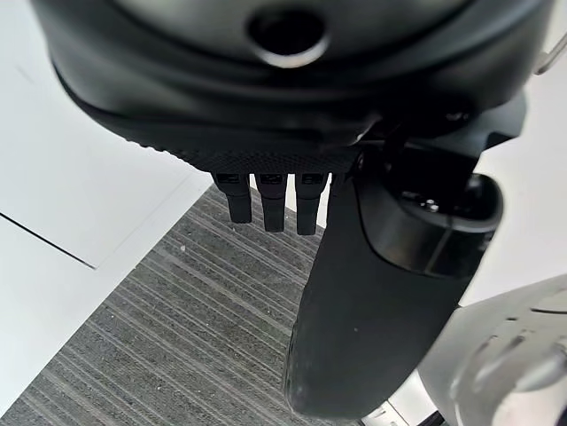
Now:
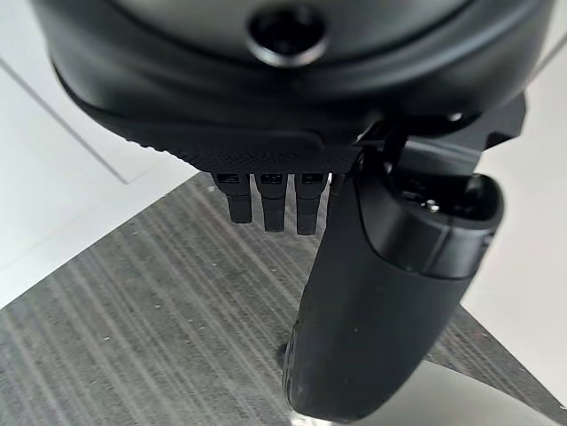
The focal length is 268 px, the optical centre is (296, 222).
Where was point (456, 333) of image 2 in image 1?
hidden
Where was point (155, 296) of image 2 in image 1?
[149, 378]
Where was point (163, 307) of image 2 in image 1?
[161, 387]
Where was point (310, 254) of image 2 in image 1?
[296, 284]
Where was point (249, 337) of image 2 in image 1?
[260, 387]
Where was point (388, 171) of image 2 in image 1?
on the gripper
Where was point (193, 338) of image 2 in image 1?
[202, 409]
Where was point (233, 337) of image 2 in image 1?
[244, 393]
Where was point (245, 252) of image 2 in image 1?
[233, 301]
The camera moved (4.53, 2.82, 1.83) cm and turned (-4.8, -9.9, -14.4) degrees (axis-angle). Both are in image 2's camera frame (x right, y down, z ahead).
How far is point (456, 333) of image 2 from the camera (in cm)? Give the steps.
In image 1: hidden, so can't triangulate
Depth ≈ 55.0 cm
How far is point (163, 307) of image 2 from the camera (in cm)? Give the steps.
In image 1: (161, 387)
Lens distortion: small
Without the rotation = (161, 387) rotated by (4.8, 9.9, 14.4) degrees = (189, 318)
Shift in x = 189 − 163 = 26 px
Pixels from centre = 189 − 296 = -107 px
Depth = (focal length × move right − pixels from centre × move ahead) / shift = (268 × 4.53 − (-107) × 1.83) / 26 = (1214.04 − (-195.81)) / 26 = 1409.85 / 26 = 54.2 cm
